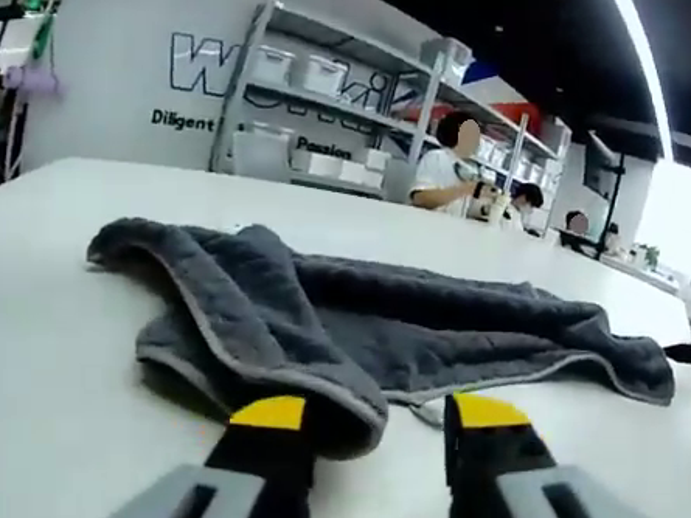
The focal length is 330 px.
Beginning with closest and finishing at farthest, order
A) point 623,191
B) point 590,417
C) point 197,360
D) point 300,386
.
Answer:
point 300,386
point 197,360
point 590,417
point 623,191

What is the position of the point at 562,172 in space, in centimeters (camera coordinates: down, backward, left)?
(-153.2, -473.4, -381.9)

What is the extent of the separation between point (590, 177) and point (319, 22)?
2.098 metres

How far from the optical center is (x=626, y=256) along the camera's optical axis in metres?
2.660

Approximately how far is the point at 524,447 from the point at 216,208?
0.572 metres

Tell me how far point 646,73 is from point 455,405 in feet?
12.077

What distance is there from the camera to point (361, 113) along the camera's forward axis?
2.205 meters

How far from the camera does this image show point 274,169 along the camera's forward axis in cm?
158.9

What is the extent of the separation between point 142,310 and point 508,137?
4504mm

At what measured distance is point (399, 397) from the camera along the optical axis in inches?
7.36

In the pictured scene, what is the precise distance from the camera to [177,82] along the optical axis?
201.4 cm

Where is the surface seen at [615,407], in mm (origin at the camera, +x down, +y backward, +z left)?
(140, -196, -236)

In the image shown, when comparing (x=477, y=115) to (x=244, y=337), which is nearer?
(x=244, y=337)

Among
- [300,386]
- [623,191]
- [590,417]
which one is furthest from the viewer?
[623,191]

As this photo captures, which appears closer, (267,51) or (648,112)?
(267,51)

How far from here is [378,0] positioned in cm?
246.1

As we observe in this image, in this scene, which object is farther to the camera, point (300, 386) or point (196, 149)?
point (196, 149)

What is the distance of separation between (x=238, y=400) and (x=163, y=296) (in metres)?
0.140

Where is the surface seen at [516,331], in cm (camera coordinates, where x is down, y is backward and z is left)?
(6.9, -27.0, -15.7)

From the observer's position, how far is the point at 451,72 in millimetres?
2515

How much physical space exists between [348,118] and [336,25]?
101.2 centimetres

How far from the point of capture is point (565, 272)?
31.08 inches

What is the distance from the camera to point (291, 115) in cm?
257.7
